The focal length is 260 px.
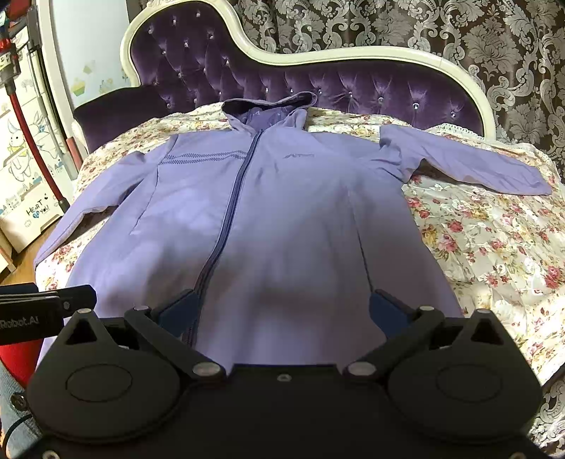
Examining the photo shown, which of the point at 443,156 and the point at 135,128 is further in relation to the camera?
the point at 135,128

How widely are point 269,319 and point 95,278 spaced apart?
23.2 centimetres

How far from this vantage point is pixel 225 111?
58.0cm

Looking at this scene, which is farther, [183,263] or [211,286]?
[183,263]

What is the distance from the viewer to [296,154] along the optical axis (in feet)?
1.426

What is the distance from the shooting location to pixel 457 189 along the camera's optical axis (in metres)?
0.355

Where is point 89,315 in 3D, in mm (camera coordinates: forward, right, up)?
(69, -68, -29)

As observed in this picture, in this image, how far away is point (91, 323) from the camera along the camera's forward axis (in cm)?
6.5

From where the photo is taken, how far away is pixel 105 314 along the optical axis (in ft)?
0.717

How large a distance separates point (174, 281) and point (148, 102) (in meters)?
0.872

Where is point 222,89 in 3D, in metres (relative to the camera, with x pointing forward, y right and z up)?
(0.829, -0.225, 0.511)

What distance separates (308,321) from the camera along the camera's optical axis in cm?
20.1

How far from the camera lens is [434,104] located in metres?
0.532

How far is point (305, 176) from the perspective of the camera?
0.375 metres

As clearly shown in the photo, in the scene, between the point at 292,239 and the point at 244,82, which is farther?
the point at 244,82

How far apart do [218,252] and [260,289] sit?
2.94 inches

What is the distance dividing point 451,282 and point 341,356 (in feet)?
0.483

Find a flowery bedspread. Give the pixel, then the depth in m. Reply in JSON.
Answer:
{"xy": [477, 240], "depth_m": 0.274}
